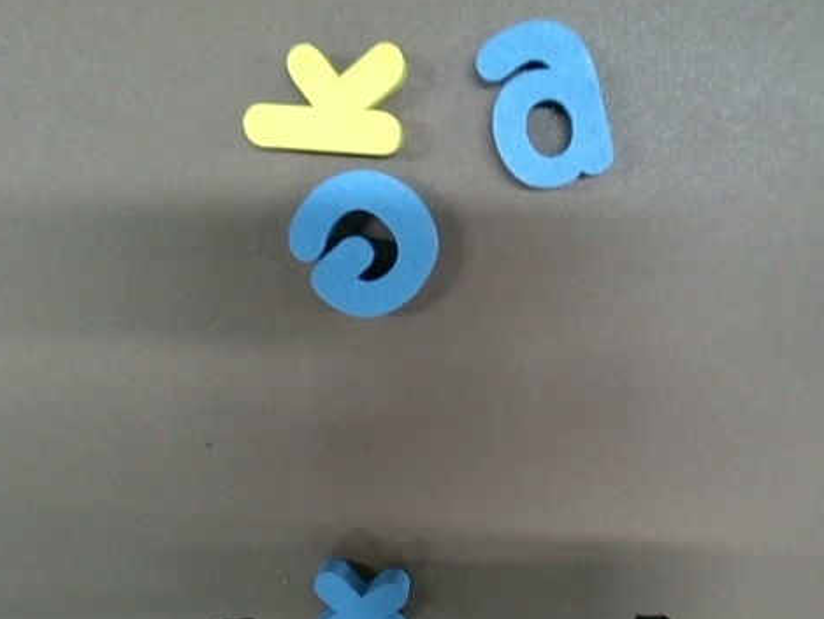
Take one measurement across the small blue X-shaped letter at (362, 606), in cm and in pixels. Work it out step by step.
Real span ≈ 2.1 cm
Opposite edges: (324, 604), (405, 609)
Apparent span = √((405 - 324)² + (609 - 604)²) = 81 px
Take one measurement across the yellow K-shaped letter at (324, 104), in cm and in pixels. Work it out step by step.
Real span ≈ 1.9 cm
Opposite edges: (321, 152), (327, 59)
Apparent span = √((327 - 321)² + (152 - 59)²) = 93 px
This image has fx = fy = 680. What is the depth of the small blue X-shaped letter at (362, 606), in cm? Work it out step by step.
Depth = focal length · real span / apparent span = 680 · 2.1 / 81 = 17.6 cm
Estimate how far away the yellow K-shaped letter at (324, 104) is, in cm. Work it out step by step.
Depth = focal length · real span / apparent span = 680 · 1.9 / 93 = 13.9 cm
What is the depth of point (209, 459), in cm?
17.4
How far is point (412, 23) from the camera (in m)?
0.14
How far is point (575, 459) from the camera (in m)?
0.17
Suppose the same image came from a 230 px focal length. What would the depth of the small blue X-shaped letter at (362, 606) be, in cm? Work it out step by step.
Depth = focal length · real span / apparent span = 230 · 2.1 / 81 = 6.0 cm
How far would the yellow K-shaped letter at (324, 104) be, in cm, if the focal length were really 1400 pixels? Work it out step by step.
Depth = focal length · real span / apparent span = 1400 · 1.9 / 93 = 28.6 cm
